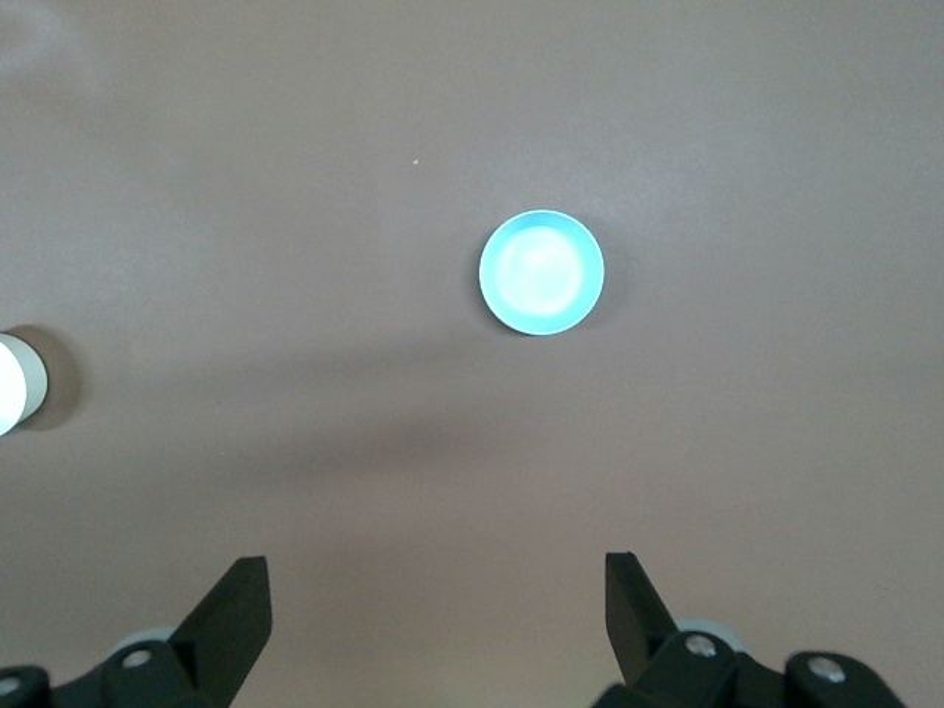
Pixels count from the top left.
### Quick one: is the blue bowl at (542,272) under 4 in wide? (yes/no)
No.

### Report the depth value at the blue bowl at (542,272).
Roughly 23.2 in.

